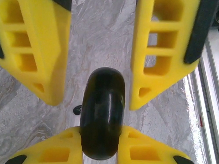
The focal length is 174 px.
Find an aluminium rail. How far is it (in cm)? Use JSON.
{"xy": [218, 99], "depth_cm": 30.1}
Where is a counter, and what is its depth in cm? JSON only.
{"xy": [6, 112], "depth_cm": 36.5}
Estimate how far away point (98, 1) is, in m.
0.41
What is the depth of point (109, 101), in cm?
7.7
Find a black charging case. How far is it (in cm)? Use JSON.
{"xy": [103, 112], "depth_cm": 7.4}
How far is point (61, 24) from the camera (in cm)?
10.2
